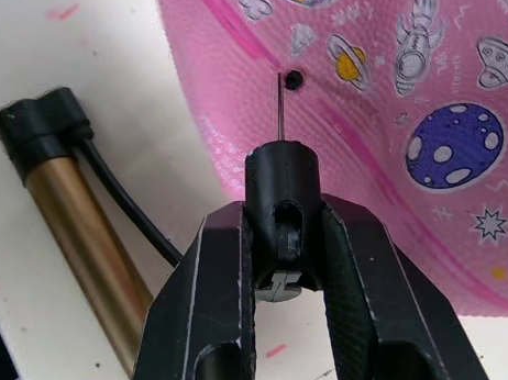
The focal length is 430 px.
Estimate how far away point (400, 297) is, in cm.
6.5
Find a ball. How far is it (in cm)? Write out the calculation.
Location: (459, 122)
Edge pixels: (407, 169), (499, 122)
Size in pixels = sqrt((499 - 407)^2 + (169 - 122)^2) = 103 px
True size: about 2.5 cm
Depth = focal length * true size / size in pixels = 430 * 2.5 / 103 = 10.4 cm
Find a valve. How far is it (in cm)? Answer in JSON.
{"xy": [294, 78], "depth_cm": 12.9}
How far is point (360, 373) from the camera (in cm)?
6.4
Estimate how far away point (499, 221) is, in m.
0.11
